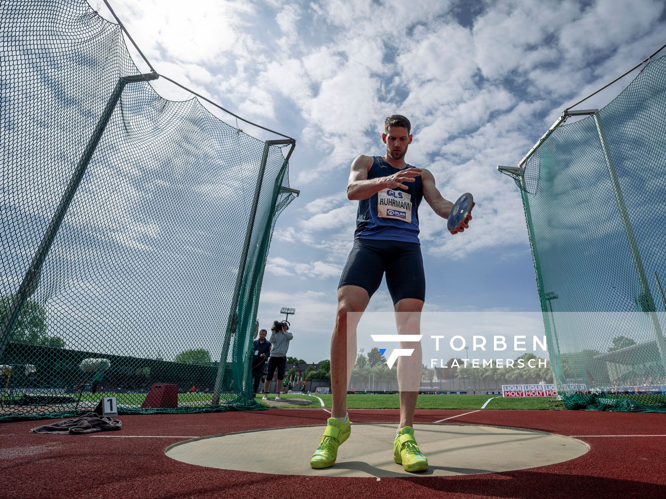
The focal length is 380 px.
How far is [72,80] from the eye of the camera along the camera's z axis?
3.76m

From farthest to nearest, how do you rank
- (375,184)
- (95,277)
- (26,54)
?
(95,277), (26,54), (375,184)

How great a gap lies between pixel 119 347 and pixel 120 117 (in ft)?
8.43

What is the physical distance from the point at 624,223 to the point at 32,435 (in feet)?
24.0

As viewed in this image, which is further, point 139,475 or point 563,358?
point 563,358

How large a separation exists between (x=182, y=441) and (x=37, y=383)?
7.50 ft

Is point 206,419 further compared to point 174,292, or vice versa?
point 174,292

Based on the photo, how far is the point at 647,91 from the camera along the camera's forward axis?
17.6ft

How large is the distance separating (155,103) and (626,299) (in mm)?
7228

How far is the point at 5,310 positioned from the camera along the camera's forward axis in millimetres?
3324

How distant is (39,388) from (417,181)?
3997 millimetres

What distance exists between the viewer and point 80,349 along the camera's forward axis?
4024mm

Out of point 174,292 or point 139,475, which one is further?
point 174,292

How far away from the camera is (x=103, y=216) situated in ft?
13.9

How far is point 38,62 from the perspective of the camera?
343 centimetres

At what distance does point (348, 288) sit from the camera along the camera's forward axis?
2.05 m

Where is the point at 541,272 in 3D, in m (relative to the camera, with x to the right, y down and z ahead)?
(4.33, 0.48, 7.82)

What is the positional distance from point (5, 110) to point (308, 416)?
4426mm

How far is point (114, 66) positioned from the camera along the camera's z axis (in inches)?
170

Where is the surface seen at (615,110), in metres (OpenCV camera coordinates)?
(4.50, -2.22, 5.95)

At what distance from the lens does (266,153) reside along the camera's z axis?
6.68 metres

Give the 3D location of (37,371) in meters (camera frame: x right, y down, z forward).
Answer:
(-2.78, 1.15, 3.72)

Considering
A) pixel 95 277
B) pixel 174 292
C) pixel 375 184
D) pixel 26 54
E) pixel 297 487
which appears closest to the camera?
pixel 297 487
